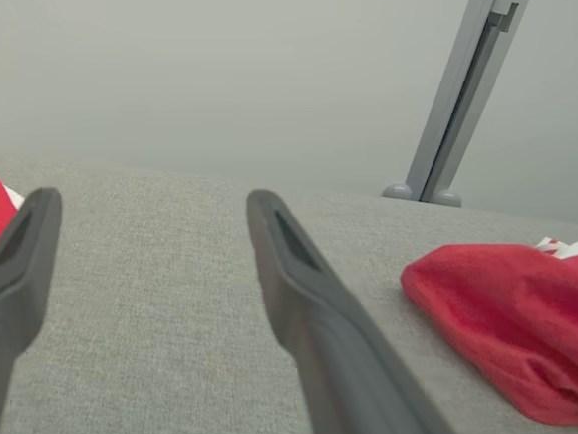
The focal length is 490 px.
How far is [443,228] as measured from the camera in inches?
16.58

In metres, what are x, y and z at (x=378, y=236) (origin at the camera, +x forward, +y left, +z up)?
(0.385, -0.063, -0.014)

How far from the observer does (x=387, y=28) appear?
63.7 cm

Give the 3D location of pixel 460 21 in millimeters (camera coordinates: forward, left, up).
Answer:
(643, -208, 241)

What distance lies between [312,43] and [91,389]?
0.53 m

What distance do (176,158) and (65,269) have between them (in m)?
0.45

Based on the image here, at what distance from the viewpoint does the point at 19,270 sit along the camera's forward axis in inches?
2.99

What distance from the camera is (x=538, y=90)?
70.1 cm

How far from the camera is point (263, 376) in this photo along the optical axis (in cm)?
24.8

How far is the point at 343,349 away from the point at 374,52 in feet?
2.07

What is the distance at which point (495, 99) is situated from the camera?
2.305ft

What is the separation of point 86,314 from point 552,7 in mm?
651

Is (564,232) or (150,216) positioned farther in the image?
(564,232)

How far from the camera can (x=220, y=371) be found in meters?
0.24

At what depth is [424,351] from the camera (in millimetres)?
287

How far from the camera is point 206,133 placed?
690 millimetres

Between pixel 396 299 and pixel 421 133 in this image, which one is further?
pixel 421 133

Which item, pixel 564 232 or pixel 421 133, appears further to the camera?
pixel 421 133

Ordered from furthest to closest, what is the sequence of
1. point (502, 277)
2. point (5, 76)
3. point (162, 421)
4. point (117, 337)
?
point (5, 76), point (502, 277), point (117, 337), point (162, 421)

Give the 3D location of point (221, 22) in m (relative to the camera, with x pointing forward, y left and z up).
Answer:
(0.611, 0.083, 0.250)

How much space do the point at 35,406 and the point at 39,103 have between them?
1.845ft

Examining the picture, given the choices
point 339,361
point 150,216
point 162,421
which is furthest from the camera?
point 150,216

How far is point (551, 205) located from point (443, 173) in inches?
6.40
